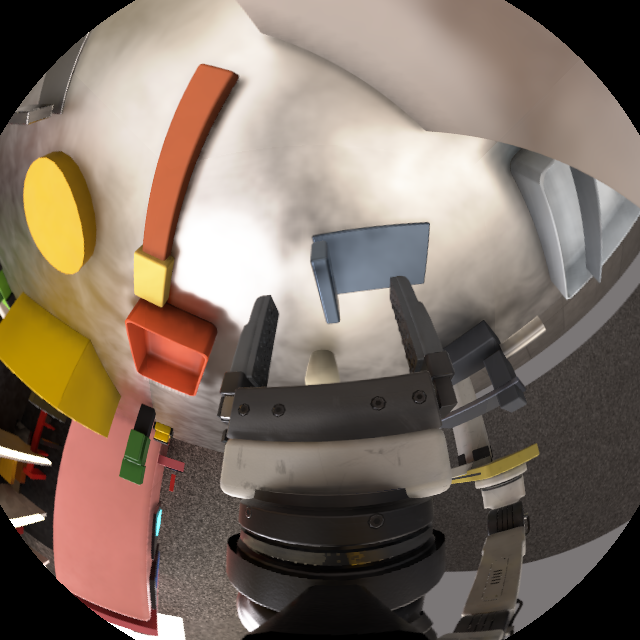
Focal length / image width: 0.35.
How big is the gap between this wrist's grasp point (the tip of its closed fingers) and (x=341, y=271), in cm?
3.5

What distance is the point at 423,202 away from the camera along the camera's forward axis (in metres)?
0.117

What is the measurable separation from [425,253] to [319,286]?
0.268 feet

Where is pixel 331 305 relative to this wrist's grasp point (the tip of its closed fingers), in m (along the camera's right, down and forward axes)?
(0.001, 0.005, 0.010)

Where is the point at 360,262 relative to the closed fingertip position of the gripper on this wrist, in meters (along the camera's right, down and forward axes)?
(0.022, -0.026, 0.021)

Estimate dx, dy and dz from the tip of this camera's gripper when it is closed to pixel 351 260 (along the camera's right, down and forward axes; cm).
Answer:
(1.5, -2.7, 2.0)

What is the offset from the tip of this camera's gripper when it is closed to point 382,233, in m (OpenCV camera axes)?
(0.034, -0.042, 0.004)

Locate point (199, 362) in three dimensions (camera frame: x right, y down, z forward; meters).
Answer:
(-0.154, 0.054, 0.253)

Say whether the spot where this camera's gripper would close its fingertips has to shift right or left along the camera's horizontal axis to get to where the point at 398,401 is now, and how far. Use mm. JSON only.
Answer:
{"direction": "right", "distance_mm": 17}

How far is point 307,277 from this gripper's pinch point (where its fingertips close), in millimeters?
42

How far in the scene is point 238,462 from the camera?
2.18 inches

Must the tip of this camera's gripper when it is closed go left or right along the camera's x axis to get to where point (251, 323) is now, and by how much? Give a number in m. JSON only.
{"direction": "left", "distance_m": 0.042}

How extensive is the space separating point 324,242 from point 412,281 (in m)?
0.079

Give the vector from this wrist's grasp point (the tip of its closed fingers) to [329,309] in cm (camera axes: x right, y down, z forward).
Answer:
(0.0, 0.8, 1.3)

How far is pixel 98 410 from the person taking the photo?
296 mm

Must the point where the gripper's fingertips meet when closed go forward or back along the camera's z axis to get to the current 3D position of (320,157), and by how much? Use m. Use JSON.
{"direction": "back", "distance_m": 0.028}

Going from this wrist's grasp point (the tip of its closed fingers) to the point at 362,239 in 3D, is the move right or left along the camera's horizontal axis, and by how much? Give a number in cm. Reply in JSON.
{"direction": "right", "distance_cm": 2.1}

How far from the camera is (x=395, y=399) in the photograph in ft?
0.203

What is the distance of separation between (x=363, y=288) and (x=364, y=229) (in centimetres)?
4.9

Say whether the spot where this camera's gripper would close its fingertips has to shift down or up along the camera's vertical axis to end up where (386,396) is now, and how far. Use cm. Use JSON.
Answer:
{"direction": "down", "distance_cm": 3.8}
